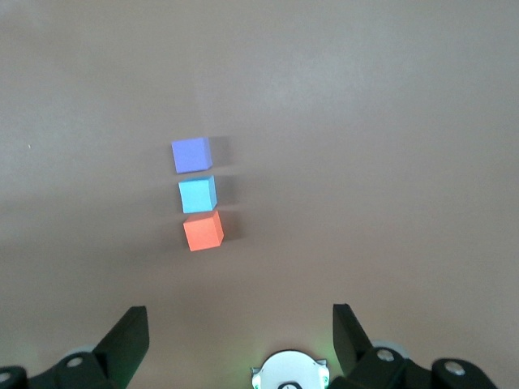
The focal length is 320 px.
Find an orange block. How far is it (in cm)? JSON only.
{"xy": [203, 227], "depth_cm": 62.6}
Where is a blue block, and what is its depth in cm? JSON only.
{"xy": [191, 153], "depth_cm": 59.3}
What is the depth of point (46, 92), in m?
0.636
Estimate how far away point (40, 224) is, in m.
0.702
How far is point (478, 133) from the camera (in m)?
0.630
